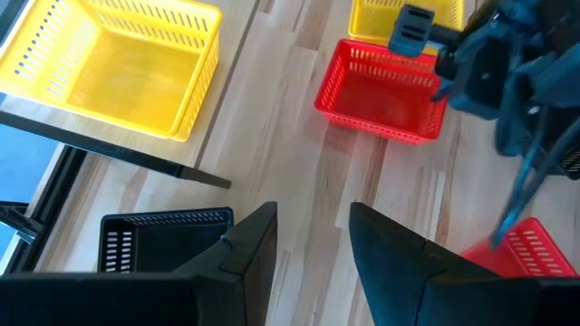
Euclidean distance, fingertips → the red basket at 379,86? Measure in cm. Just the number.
38
